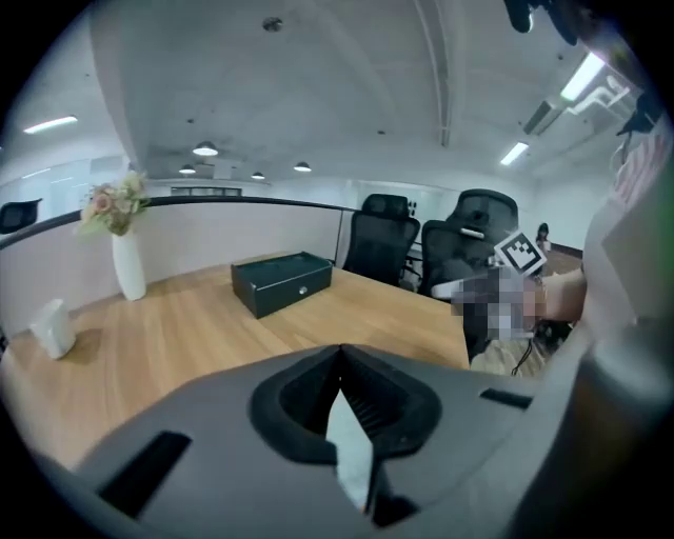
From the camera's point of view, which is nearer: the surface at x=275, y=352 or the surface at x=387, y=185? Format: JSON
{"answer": "surface at x=275, y=352"}

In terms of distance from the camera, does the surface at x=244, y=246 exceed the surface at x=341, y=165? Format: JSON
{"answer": false}

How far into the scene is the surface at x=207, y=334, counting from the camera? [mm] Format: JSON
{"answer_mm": 236}

